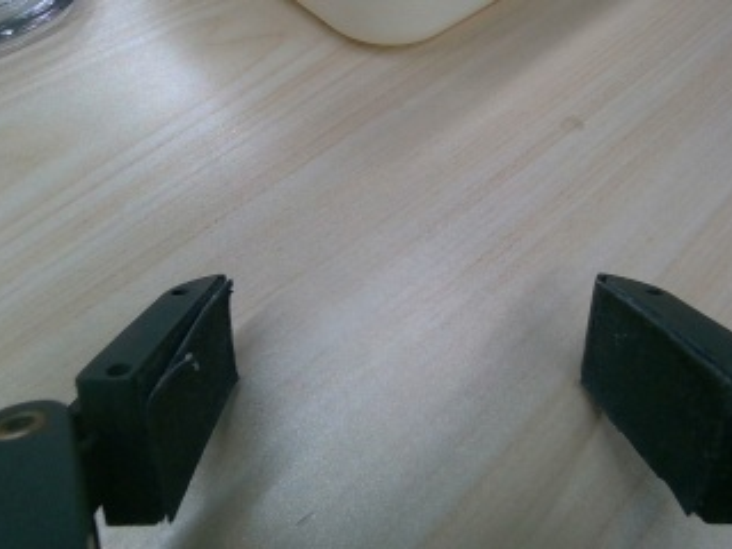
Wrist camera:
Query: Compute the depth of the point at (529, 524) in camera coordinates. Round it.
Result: Approximately 0.09 m.
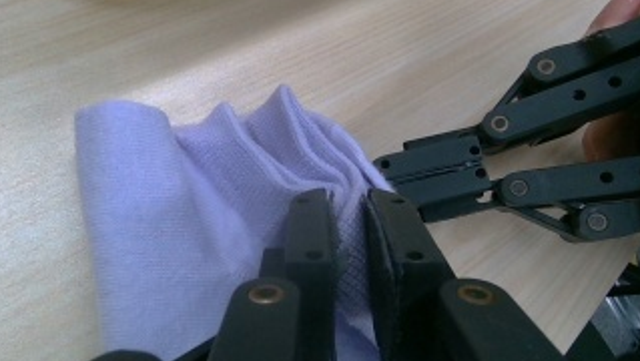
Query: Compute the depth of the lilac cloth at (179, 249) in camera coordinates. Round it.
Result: Approximately 0.10 m.
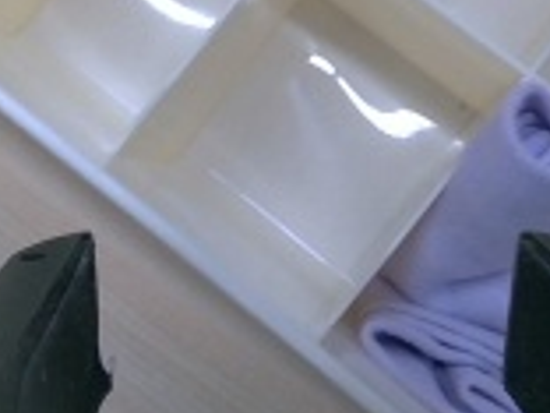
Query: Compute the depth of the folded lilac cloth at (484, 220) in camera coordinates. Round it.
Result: Approximately 0.15 m.
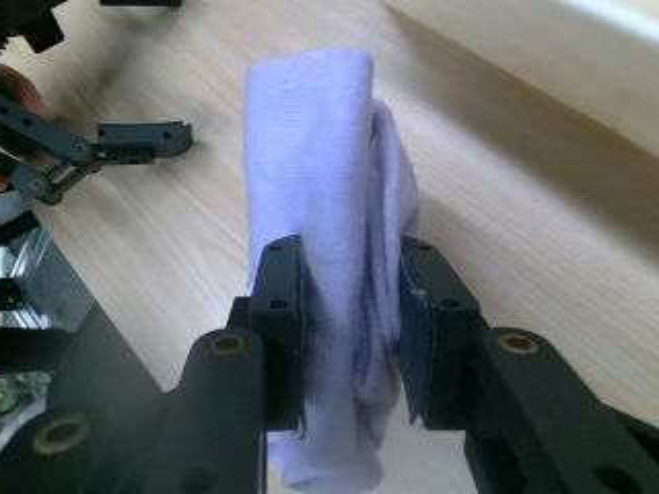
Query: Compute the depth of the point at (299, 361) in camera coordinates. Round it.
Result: Approximately 0.08 m.
